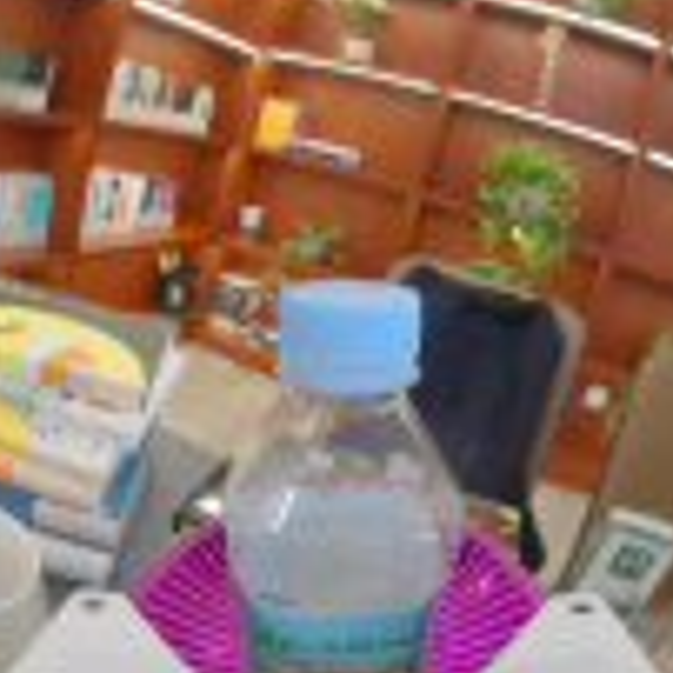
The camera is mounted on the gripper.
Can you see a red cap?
No.
